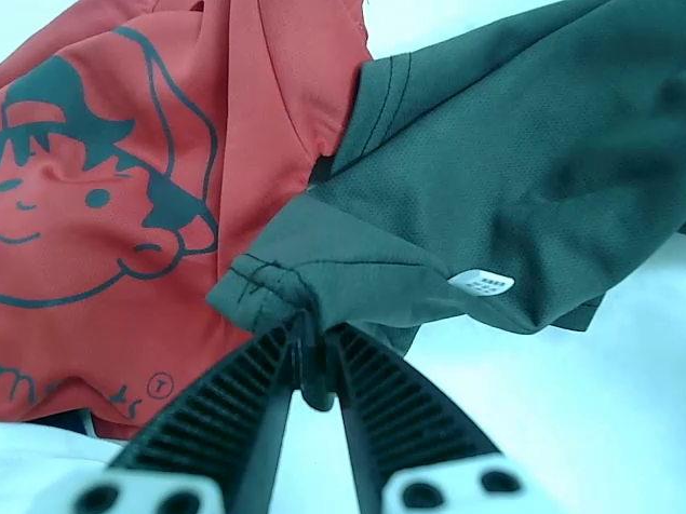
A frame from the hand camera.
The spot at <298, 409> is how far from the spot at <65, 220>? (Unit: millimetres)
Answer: 131 millimetres
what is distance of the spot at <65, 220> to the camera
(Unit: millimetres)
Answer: 191 millimetres
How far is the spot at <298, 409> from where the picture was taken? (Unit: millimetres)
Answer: 235 millimetres
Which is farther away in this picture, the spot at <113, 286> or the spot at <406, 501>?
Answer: the spot at <113, 286>
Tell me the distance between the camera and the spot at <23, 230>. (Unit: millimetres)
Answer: 188 millimetres
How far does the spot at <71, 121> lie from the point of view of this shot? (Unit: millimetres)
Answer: 211 millimetres
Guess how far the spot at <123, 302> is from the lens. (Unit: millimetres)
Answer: 197 millimetres
